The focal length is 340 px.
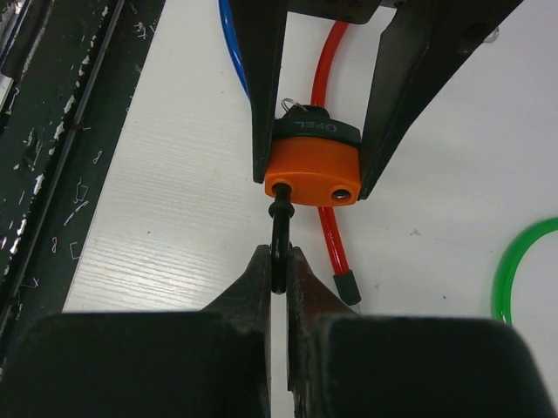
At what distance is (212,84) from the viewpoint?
0.30 metres

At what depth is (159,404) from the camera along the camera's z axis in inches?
1.16

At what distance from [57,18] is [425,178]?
352 mm

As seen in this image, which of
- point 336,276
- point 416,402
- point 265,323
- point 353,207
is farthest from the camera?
point 353,207

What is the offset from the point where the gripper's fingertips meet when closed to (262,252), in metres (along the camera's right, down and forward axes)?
(-0.007, -0.003, -0.017)

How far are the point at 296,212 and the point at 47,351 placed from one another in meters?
0.26

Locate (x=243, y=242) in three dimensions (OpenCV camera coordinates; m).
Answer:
(-0.031, 0.024, 0.279)

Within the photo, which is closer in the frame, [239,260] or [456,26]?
[456,26]

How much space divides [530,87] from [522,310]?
0.740 feet

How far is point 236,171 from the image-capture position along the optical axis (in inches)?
11.36

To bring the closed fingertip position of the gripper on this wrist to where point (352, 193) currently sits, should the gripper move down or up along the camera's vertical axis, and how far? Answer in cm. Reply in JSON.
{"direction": "up", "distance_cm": 2.7}

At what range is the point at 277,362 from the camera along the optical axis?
0.342ft

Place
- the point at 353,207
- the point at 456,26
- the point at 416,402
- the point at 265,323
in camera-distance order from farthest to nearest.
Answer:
the point at 353,207 → the point at 456,26 → the point at 265,323 → the point at 416,402

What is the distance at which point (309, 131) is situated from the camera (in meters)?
0.16

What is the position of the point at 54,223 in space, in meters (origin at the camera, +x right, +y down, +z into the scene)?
(-0.185, 0.008, 0.275)

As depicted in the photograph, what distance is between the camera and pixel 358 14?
0.476 feet

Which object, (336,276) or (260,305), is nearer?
(260,305)

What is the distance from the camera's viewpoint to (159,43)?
0.30m

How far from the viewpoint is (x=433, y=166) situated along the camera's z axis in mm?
315

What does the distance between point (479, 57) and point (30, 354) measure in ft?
1.39

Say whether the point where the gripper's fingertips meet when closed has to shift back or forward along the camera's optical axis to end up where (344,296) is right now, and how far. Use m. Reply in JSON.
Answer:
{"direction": "forward", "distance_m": 0.120}

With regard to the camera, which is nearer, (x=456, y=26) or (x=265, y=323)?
(x=265, y=323)

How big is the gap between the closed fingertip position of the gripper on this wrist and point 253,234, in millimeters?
133

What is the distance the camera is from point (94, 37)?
292 mm

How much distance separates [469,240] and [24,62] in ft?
1.35

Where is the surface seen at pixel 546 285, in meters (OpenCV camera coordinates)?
(0.243, 0.067, 0.310)

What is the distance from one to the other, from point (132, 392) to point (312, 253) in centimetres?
25.8
